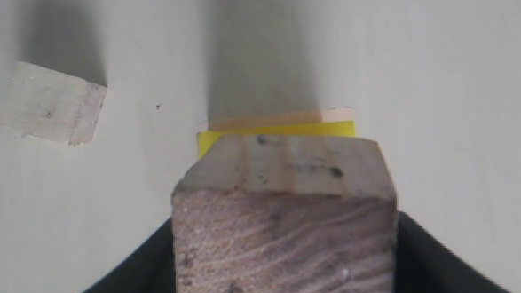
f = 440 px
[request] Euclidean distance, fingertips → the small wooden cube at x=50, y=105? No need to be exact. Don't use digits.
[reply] Nineteen centimetres.
